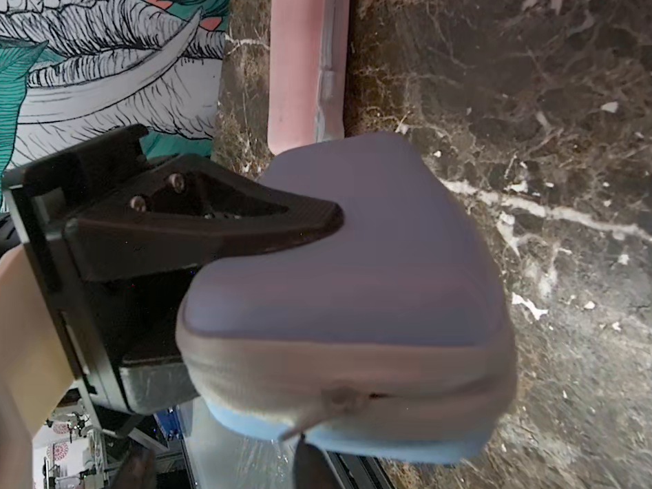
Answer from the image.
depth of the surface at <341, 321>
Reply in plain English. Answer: About 10.5 centimetres from the camera.
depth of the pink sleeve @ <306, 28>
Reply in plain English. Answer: About 34.1 centimetres from the camera.
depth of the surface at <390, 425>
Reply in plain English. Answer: About 10.5 centimetres from the camera.
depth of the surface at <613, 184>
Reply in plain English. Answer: About 22.9 centimetres from the camera.
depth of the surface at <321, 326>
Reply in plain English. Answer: About 10.4 centimetres from the camera.
